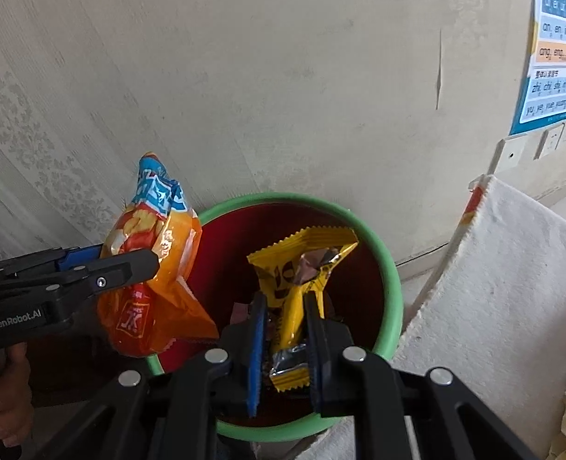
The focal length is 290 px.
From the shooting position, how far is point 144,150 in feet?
0.905

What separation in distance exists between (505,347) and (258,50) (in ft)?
1.147

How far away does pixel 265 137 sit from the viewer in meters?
0.304

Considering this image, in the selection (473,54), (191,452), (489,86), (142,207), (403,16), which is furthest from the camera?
(489,86)

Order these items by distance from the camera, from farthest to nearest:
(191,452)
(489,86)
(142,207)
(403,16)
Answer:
(489,86) > (403,16) > (142,207) > (191,452)

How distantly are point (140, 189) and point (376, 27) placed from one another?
0.263 m

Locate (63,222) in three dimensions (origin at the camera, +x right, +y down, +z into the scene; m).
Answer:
(-0.308, -0.011, 0.314)

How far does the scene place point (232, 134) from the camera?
29.1 centimetres

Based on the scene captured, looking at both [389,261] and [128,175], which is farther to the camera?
[128,175]

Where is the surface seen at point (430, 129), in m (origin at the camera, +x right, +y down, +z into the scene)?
(0.204, -0.139, 0.340)

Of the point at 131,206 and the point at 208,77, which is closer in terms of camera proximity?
the point at 131,206

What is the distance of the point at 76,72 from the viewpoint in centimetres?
18.4

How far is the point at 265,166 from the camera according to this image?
1.102 feet

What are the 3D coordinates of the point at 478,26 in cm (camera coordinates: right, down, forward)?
(23.8, -24.9, 21.8)

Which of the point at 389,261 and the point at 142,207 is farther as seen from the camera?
the point at 389,261

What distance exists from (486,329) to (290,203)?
23.3cm

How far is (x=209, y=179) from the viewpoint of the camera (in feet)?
1.084

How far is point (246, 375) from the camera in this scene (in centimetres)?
7.3

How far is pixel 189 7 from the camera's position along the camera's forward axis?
0.177m

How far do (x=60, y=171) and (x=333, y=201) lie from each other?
37.0cm

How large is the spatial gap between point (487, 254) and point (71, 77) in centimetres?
44.1

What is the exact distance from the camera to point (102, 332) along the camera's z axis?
0.586 metres

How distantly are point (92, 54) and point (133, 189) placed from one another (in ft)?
0.566
